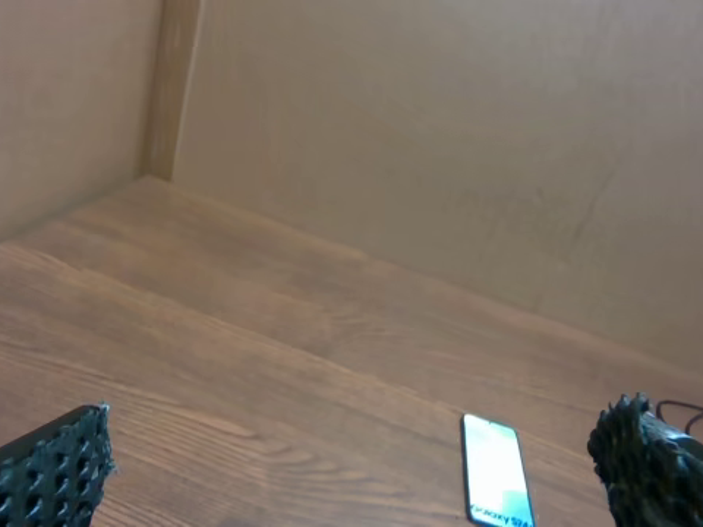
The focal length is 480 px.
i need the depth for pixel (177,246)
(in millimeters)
Roughly 795 mm.
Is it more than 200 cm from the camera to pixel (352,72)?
No.
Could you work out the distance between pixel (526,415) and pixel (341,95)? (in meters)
Roughly 0.622 m.
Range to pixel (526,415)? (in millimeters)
Roughly 690 mm.
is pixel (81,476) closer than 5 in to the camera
Yes.
